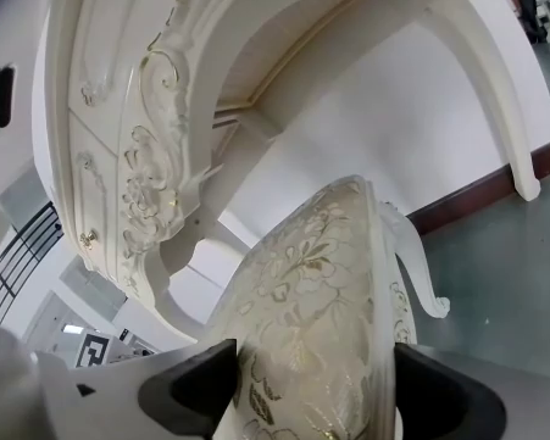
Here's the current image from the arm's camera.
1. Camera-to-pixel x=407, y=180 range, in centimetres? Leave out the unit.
43.4
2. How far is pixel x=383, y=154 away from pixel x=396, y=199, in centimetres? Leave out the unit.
14.7
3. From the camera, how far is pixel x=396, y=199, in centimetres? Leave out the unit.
47.7
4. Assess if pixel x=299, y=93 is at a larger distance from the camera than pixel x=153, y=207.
yep
